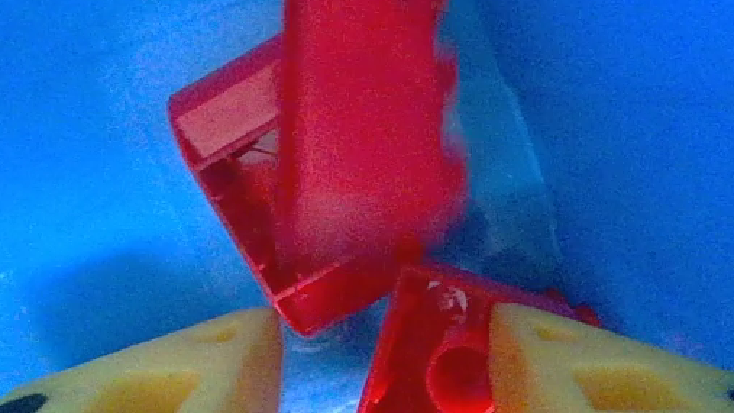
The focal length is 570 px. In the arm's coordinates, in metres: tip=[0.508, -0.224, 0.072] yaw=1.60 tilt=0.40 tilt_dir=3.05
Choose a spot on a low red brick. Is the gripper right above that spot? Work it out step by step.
Low red brick: pixel (433, 393)
Where the gripper would land: (381, 325)
Offset right in the image ~ 0.008 m
Offset up in the image ~ -0.007 m
Image right, in the arm's axes = (cos(yaw), sin(yaw)) = (cos(1.60), sin(1.60)) = (-0.029, 1.000)
Image up, in the arm's axes = (-sin(yaw), cos(yaw)) = (-1.000, -0.029)
Move = offset right * image right + offset up * image up = 0.008 * (-0.029, 1.000) + (-0.007) * (-1.000, -0.029) = (0.007, 0.008) m
Target = tip + move = (0.508, -0.224) + (0.007, 0.008) = (0.515, -0.216) m
Length of the move = sqrt(0.007**2 + 0.008**2) = 0.011 m
Lined up (within 0.02 m)? 0.011 < 0.02, so yes
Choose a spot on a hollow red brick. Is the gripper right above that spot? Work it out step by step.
Hollow red brick: pixel (229, 161)
Where the gripper would land: (381, 325)
Offset right in the image ~ -0.029 m
Offset up in the image ~ 0.027 m
Image right, in the arm's axes = (cos(yaw), sin(yaw)) = (cos(1.60), sin(1.60)) = (-0.029, 1.000)
Image up, in the arm's axes = (-sin(yaw), cos(yaw)) = (-1.000, -0.029)
Move = offset right * image right + offset up * image up = -0.029 * (-0.029, 1.000) + 0.027 * (-1.000, -0.029) = (-0.026, -0.030) m
Target = tip + move = (0.508, -0.224) + (-0.026, -0.030) = (0.482, -0.254) m
Length of the move = sqrt((-0.026)**2 + (-0.030)**2) = 0.040 m
Lined up (within 0.02 m)? 0.040 >= 0.02, so no
